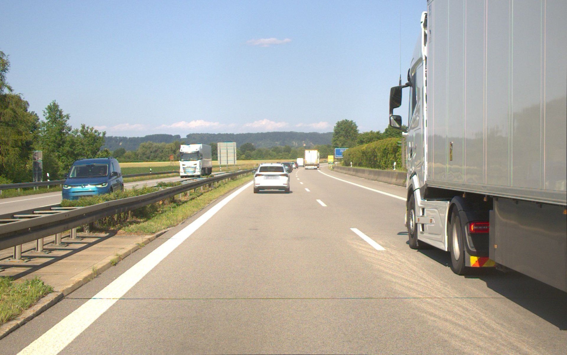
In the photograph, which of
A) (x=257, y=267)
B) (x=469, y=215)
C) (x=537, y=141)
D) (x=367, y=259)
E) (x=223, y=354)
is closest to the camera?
(x=223, y=354)

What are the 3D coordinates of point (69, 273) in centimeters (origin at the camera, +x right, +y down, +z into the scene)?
(-264, 123, 1260)

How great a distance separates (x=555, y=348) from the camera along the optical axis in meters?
8.23

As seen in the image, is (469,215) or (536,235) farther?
(469,215)

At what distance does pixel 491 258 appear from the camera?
1182 centimetres

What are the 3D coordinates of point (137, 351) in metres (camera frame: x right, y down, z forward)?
(-1.14, 1.39, 7.96)

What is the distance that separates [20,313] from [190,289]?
288 centimetres

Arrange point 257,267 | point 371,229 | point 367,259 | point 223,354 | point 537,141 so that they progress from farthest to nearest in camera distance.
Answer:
point 371,229 → point 367,259 → point 257,267 → point 537,141 → point 223,354

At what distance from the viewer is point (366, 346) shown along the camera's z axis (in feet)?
27.3

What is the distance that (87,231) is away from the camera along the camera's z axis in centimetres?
1916

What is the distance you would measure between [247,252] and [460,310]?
266 inches

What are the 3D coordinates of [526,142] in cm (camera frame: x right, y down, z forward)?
(238, -30, 981)

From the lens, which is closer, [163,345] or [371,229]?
[163,345]

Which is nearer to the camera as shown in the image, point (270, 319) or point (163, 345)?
point (163, 345)

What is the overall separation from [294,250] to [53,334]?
27.5ft

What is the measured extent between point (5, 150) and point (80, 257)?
2268 inches

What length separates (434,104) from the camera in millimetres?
15928

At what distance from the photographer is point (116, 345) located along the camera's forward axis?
831 cm

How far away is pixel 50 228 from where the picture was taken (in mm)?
13971

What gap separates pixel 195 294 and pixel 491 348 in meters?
4.16

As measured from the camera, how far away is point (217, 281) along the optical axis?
12.5 m

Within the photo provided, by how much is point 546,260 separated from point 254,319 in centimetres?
281

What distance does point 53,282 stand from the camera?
439 inches
